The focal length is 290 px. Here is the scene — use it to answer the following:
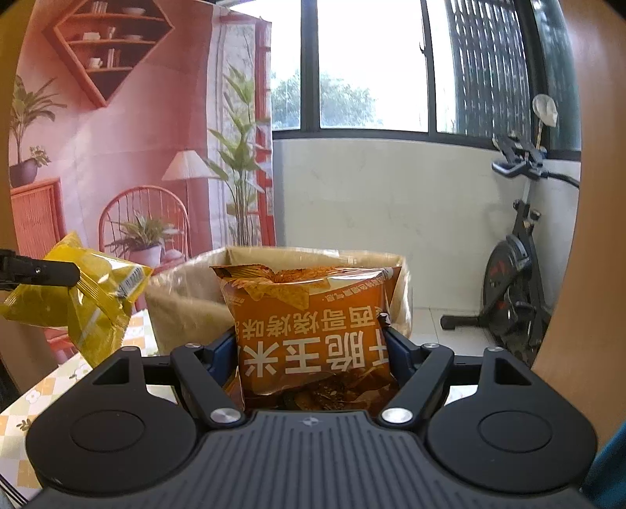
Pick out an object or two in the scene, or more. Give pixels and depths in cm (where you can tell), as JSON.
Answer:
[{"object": "cardboard box", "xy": [184, 290]}, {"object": "orange snack bag", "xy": [313, 333], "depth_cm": 11.7}]

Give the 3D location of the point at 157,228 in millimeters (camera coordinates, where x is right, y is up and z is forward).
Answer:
(-624, 131, 1070)

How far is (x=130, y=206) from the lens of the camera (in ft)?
3.149

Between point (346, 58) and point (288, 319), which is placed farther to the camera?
point (346, 58)

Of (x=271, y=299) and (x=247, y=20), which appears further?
(x=247, y=20)

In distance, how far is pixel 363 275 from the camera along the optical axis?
132 millimetres

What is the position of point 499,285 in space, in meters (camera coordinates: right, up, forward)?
(0.909, -0.118, 1.199)

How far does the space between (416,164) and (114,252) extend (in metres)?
1.516

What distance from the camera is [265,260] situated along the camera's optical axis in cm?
46.7

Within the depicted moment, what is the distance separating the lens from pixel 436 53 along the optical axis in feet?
4.456

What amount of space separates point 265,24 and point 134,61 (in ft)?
2.593

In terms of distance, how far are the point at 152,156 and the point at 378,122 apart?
1267 millimetres

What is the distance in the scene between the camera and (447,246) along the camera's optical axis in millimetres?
1558

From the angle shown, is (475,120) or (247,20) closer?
(247,20)

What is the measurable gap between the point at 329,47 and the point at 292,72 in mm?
294

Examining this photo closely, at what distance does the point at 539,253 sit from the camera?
1.217m

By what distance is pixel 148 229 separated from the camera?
1.041m

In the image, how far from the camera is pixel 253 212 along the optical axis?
1442 millimetres
